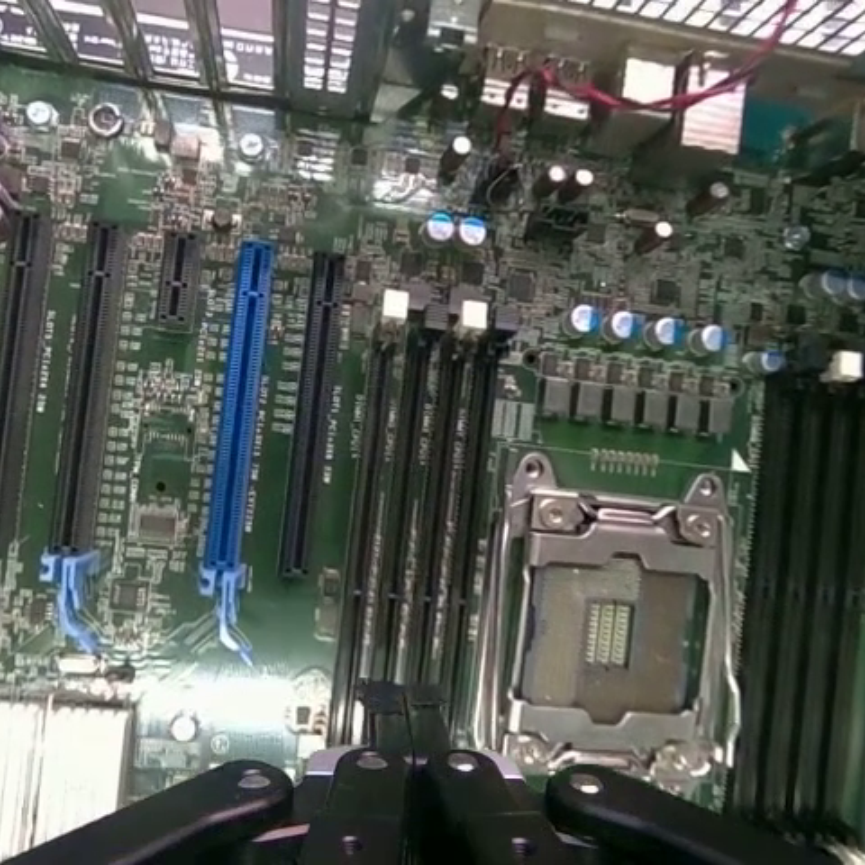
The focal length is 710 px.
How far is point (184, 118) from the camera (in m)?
0.201
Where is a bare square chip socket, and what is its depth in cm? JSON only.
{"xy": [606, 658], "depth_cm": 21.1}
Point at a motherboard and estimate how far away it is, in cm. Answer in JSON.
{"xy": [301, 409], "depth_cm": 20.2}
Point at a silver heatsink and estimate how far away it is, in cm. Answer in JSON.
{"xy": [36, 770], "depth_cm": 18.9}
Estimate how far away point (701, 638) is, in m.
0.215
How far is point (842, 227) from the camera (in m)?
0.225
